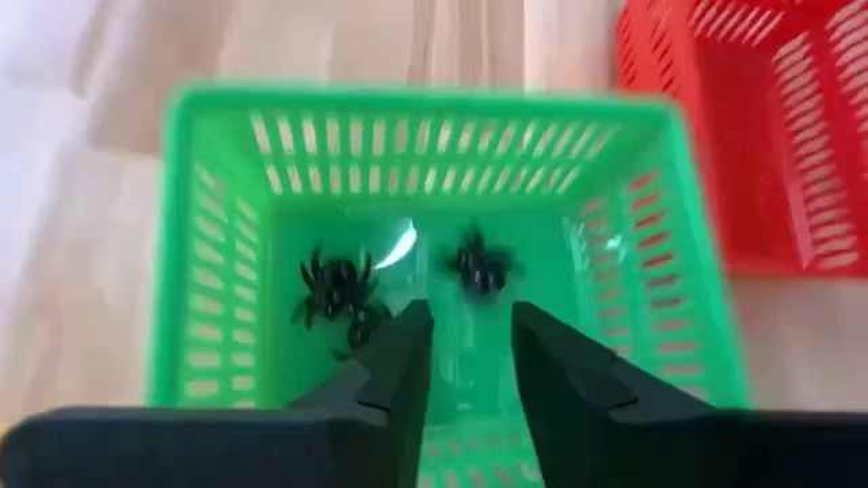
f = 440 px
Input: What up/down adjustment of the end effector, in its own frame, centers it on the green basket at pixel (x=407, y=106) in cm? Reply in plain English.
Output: Moving 5.0 centimetres up aligns it.
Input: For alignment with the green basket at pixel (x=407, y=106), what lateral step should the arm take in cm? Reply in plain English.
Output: Should be 1.9 centimetres left.
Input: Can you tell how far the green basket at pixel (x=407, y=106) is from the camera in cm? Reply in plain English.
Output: The depth is 12.7 centimetres.
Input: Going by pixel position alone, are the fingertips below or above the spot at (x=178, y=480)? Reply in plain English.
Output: The fingertips appear above the spot at (x=178, y=480) in the image.
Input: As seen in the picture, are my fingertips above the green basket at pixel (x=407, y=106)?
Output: No.
